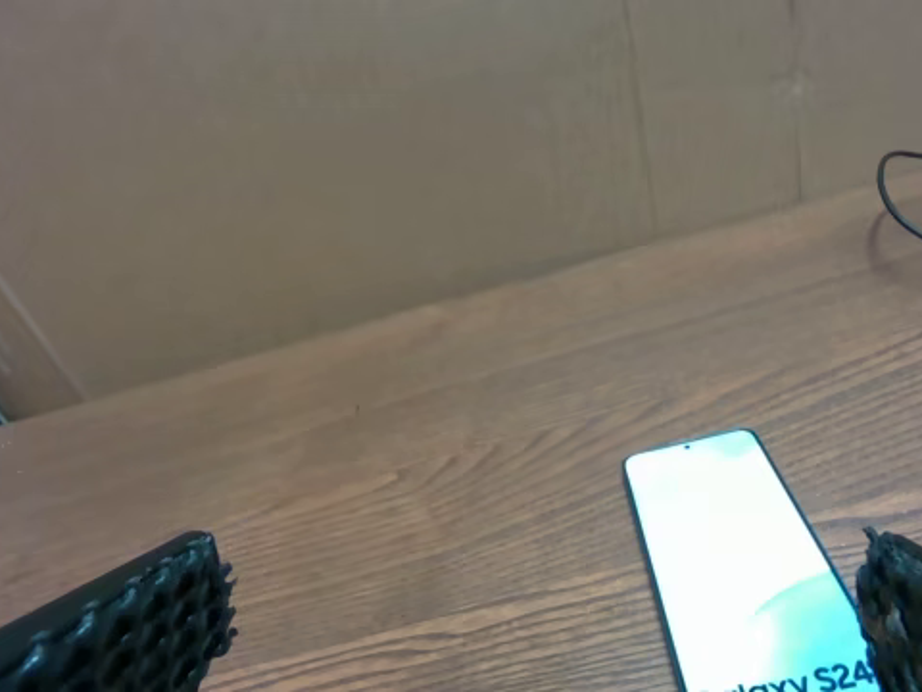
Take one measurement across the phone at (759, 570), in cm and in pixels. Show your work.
True span ≈ 7.4 cm
Edge pixels: (658, 597), (825, 554)
Span in the image = √((825 − 658)² + (597 − 554)²) = 172 px
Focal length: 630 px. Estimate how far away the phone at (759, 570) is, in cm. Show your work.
Distance = focal length × true span / span in the image = 630 × 7.4 / 172 = 27.1 cm
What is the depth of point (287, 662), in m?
0.299
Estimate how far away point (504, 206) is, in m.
0.609
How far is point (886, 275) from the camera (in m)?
0.463
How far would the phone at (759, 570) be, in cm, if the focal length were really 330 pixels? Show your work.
Distance = focal length × true span / span in the image = 330 × 7.4 / 172 = 14.2 cm
